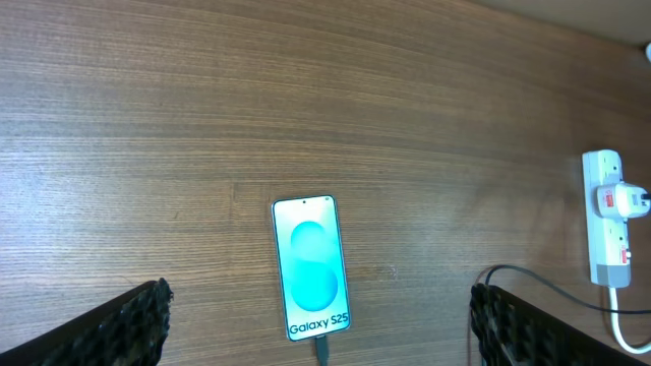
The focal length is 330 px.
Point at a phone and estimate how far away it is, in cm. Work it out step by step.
Pixel: (306, 222)
Edge pixels: (303, 198), (319, 334)
Apparent size = √((319 - 303)² + (334 - 198)²) = 137 px
Physical size ≈ 14.2 cm
Depth = focal length · physical size / apparent size = 330 · 14.2 / 137 = 34.2 cm
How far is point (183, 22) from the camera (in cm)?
33.9
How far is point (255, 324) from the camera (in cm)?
32.7
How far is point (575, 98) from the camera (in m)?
0.525
